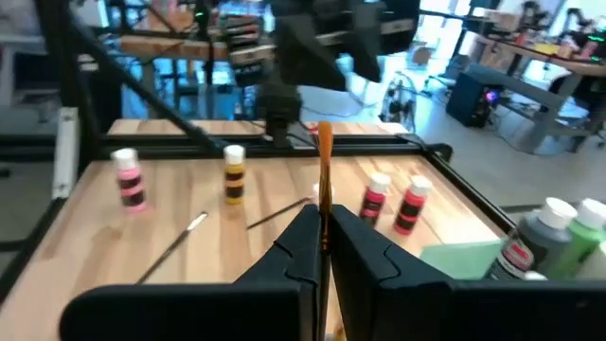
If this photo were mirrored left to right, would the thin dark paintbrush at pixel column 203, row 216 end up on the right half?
yes

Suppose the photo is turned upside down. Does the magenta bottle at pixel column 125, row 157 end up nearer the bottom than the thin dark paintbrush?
yes

